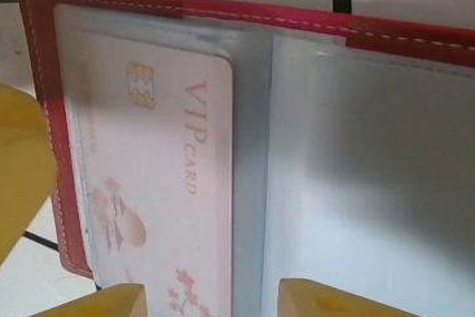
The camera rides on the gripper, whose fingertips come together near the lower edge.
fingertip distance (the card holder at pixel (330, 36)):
56mm
